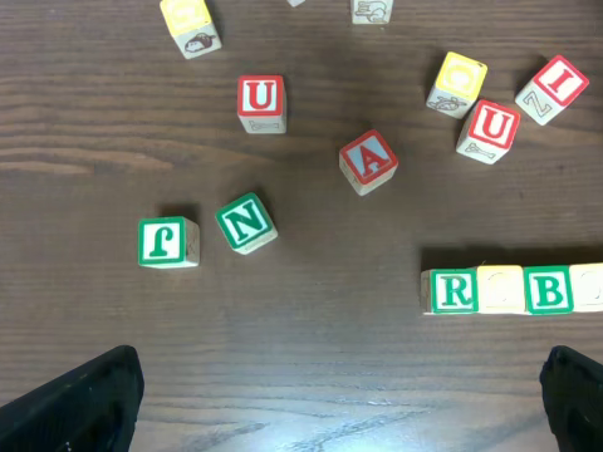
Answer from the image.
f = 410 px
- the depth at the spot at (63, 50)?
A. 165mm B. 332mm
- B. 332mm
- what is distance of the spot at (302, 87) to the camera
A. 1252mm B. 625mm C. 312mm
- C. 312mm
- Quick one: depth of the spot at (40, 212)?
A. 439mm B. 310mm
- B. 310mm
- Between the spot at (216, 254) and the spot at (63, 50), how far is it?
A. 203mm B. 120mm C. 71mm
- A. 203mm
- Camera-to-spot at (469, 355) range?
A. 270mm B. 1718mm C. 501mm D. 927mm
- A. 270mm
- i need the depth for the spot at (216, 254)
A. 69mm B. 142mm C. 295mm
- C. 295mm
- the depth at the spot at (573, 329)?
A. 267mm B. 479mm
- A. 267mm
